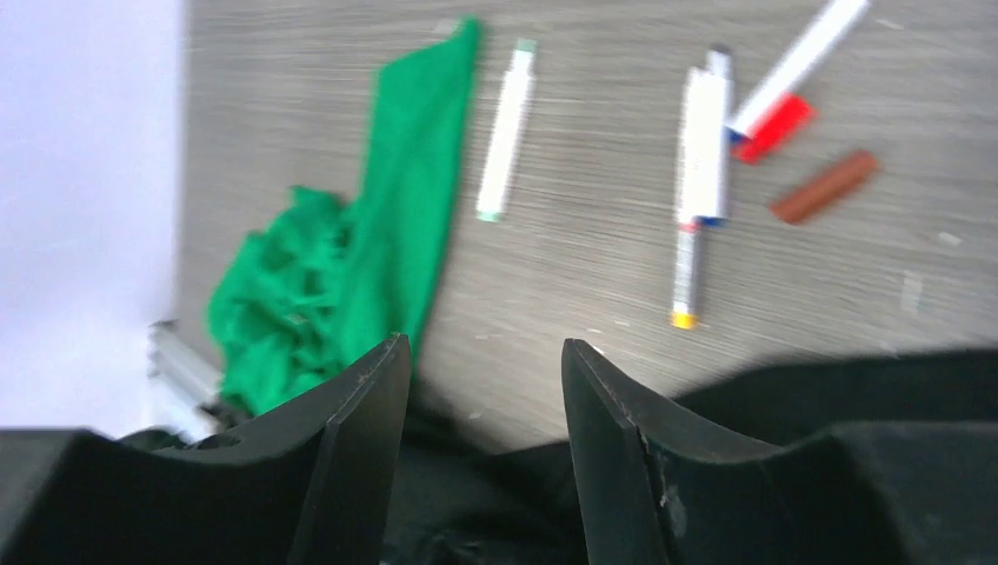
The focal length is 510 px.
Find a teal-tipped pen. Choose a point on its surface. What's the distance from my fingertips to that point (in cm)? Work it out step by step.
Where the fingertips would meet: pixel (482, 350), depth ≈ 14.9 cm
Teal-tipped pen: pixel (506, 130), depth ≈ 31.8 cm
Ahead = object depth − fingertip depth = 31.8 − 14.9 = 16.9 cm
Right of the fingertips ≈ 1.2 cm
Down from the fingertips ≈ -11.7 cm
Total distance = √(ahead² + right² + down²) = √(16.9² + 1.2² + (-11.7)²) = 20.6 cm
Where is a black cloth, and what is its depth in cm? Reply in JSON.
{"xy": [824, 389], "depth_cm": 22.1}
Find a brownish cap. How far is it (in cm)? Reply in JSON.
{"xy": [825, 186], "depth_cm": 21.6}
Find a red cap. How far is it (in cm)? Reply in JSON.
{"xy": [774, 127], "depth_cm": 22.5}
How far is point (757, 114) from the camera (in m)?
0.23
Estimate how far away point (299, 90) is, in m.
0.46
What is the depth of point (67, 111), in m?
0.57
